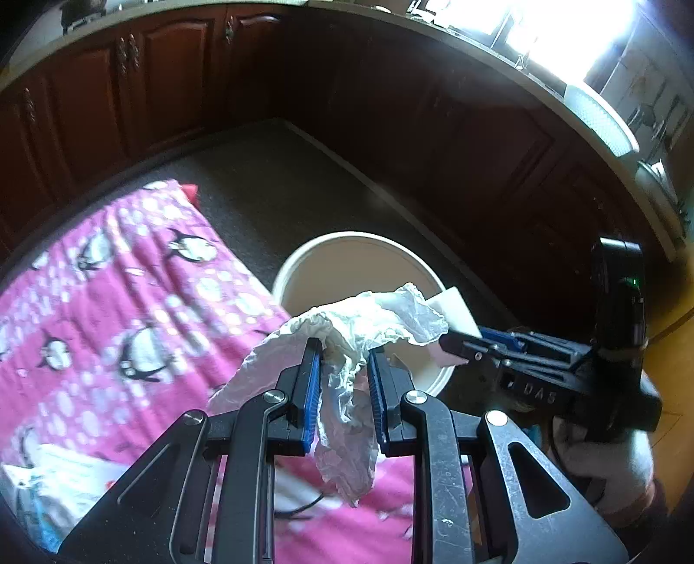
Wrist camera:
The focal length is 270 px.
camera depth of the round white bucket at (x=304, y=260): 14.4 inches.
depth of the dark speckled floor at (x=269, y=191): 40.8 inches.
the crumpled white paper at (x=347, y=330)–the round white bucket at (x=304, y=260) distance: 10.6 inches.
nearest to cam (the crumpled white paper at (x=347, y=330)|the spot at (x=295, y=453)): The spot at (x=295, y=453).
